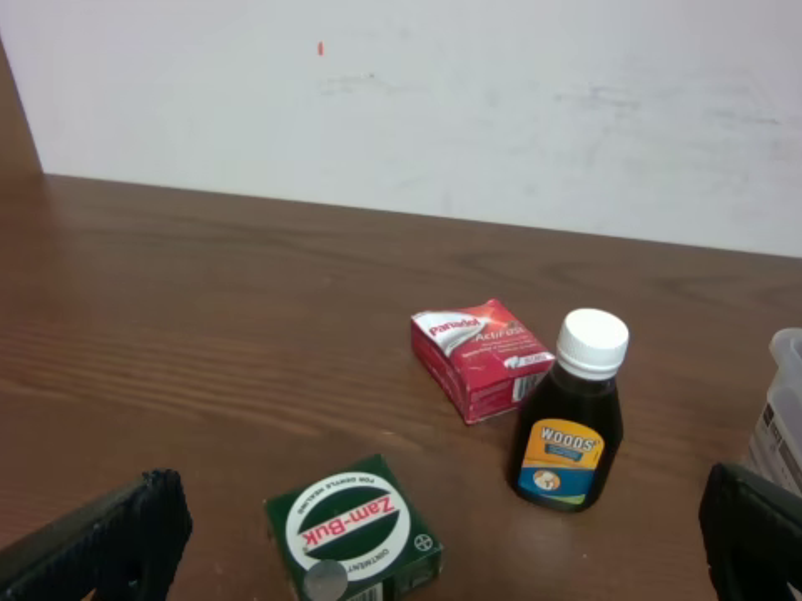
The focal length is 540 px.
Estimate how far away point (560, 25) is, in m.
0.50
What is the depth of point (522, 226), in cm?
61.1
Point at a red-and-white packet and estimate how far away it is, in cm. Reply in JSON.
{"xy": [478, 349], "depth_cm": 35.1}
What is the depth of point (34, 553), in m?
0.06
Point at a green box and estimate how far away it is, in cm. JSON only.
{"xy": [358, 545], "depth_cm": 23.7}
